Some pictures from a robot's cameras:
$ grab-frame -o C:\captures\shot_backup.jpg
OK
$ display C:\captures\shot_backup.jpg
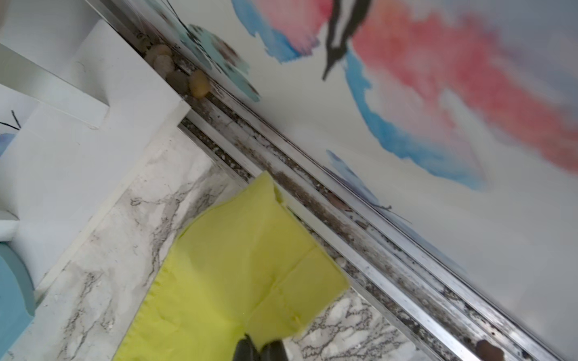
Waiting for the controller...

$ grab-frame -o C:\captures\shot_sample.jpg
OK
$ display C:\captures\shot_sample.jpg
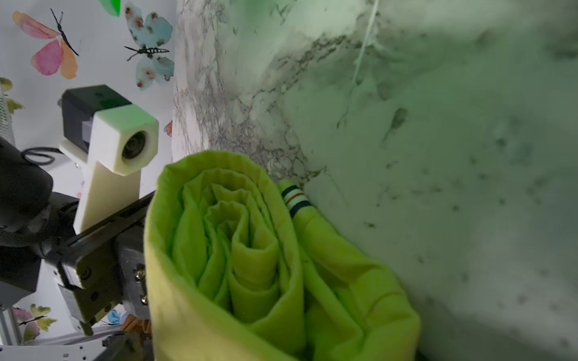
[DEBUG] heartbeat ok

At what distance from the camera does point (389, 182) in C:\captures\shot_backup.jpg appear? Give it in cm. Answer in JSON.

{"value_cm": 17.3}

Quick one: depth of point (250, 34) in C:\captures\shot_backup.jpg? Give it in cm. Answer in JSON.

{"value_cm": 13.4}

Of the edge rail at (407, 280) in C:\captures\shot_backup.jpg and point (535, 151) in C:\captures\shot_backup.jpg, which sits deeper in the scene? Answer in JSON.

{"value": "edge rail at (407, 280) in C:\\captures\\shot_backup.jpg"}

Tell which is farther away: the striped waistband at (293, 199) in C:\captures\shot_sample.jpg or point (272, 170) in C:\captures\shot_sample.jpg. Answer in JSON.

{"value": "point (272, 170) in C:\\captures\\shot_sample.jpg"}

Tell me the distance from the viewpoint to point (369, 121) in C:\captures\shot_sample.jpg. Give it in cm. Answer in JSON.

{"value_cm": 11.3}

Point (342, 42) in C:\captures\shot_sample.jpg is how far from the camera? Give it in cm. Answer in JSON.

{"value_cm": 12.5}

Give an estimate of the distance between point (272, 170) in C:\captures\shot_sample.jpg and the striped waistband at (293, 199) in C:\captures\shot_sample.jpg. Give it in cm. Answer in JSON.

{"value_cm": 5.3}

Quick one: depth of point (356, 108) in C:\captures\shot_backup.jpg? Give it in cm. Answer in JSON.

{"value_cm": 11.9}

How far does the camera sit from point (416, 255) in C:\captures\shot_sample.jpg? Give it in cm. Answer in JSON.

{"value_cm": 9.6}

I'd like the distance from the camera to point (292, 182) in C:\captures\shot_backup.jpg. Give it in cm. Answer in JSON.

{"value_cm": 29.5}

